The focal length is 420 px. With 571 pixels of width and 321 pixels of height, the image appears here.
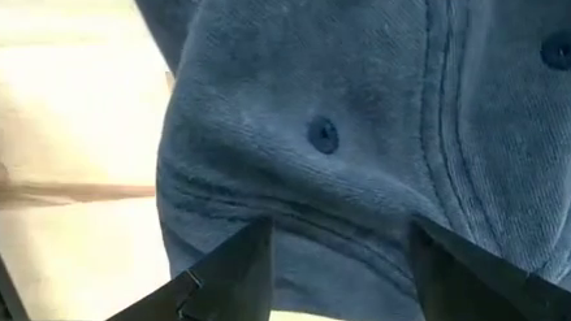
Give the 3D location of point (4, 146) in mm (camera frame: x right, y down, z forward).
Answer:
(-100, -5, 153)

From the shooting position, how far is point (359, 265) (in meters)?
0.111

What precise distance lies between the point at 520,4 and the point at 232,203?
0.089 metres

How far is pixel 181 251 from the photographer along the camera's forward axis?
4.46 inches

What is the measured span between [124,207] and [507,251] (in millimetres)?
131

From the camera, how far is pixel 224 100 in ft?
0.336

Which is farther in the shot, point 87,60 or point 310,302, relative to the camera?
point 87,60

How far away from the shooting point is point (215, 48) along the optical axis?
10.1 centimetres

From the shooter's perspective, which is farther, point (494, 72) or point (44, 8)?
point (44, 8)

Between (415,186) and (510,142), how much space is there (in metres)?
0.027

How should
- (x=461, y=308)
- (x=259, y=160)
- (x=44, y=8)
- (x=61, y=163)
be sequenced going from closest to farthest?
(x=461, y=308)
(x=259, y=160)
(x=44, y=8)
(x=61, y=163)

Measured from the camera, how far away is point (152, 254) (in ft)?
0.554

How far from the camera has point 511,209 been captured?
0.109m

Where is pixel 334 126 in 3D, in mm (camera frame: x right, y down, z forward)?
(13, -9, 108)

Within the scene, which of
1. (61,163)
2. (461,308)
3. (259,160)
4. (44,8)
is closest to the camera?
(461,308)

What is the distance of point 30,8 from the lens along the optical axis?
0.133m

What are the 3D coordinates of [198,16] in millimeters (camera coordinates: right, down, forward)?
(-21, -35, 102)

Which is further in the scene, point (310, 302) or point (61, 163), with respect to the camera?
point (61, 163)

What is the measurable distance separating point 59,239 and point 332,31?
135mm

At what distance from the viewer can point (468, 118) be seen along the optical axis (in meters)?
0.107

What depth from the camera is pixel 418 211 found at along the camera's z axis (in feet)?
0.353

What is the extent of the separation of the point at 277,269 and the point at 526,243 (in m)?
0.067

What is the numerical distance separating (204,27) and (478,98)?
0.071m
